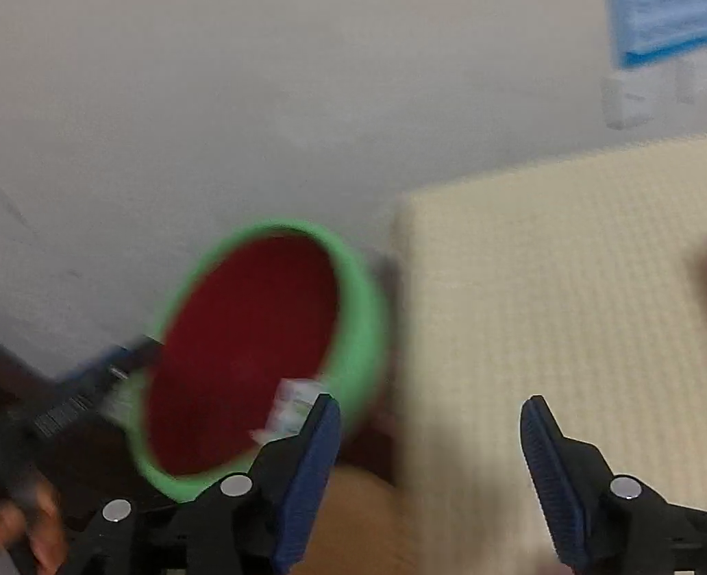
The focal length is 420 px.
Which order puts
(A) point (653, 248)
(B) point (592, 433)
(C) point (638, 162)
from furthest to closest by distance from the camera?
(C) point (638, 162) > (A) point (653, 248) > (B) point (592, 433)

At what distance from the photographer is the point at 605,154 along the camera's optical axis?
298 millimetres

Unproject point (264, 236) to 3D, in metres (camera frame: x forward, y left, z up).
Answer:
(0.386, 0.084, 0.047)

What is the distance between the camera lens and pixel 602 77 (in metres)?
0.462

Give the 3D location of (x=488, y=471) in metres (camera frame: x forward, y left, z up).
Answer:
(0.202, -0.069, -0.099)

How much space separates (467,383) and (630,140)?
0.571 metres

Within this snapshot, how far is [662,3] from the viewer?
377 mm

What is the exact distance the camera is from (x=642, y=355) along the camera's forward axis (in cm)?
19.7

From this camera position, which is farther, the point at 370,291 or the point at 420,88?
the point at 420,88

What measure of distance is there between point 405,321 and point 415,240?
2.96 inches

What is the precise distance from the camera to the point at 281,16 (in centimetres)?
35.8

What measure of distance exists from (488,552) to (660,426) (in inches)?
4.46

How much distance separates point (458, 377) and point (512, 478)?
0.230 feet

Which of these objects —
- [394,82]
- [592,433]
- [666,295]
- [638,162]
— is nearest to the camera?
[592,433]

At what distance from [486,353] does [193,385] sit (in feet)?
1.017

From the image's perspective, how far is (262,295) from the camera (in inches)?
16.97

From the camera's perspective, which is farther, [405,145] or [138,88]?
[405,145]

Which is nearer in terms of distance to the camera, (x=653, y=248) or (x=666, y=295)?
(x=666, y=295)

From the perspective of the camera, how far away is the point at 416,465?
22.1 cm

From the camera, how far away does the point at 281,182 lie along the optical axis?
49.2cm

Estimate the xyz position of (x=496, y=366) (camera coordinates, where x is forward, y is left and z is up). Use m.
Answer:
(0.237, -0.084, -0.047)

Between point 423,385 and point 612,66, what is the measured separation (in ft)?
1.726

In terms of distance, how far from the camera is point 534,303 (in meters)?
0.250
